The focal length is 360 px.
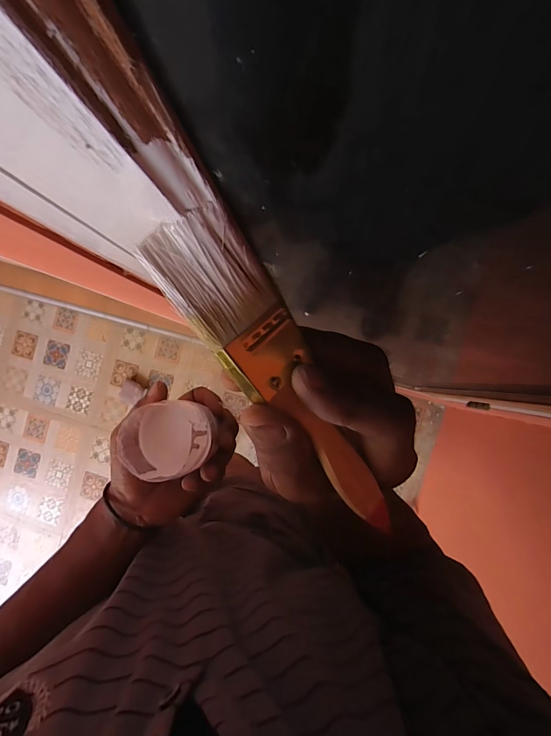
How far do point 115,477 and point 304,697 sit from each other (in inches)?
9.23

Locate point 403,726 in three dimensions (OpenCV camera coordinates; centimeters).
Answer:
(6.6, 18.6, 18.6)

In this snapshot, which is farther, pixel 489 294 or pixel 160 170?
pixel 489 294

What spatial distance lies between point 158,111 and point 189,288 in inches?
2.17

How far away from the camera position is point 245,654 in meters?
0.22

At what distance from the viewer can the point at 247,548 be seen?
342 mm

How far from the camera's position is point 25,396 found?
5.258 ft

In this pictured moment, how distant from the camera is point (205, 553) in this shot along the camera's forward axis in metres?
0.33

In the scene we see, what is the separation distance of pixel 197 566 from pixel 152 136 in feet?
1.07

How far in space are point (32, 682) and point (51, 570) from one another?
14.5 centimetres

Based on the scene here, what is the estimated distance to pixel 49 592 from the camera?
1.069 feet

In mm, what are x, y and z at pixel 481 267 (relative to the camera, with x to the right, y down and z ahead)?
(683, -335, 1186)

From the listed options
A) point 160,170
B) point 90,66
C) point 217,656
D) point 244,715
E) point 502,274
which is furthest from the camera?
point 502,274

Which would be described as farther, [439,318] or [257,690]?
[439,318]

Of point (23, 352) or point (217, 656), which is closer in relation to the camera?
point (217, 656)

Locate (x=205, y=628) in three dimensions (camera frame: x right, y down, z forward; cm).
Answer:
(-4.8, 17.8, 24.6)

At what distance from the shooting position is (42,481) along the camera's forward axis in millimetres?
1578

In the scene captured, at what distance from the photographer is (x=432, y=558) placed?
332mm

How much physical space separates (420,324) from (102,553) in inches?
49.23

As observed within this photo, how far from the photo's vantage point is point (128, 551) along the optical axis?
1.103 feet

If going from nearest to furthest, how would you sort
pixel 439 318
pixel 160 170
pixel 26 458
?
pixel 160 170 < pixel 439 318 < pixel 26 458

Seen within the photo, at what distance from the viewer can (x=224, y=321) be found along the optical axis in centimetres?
12.8
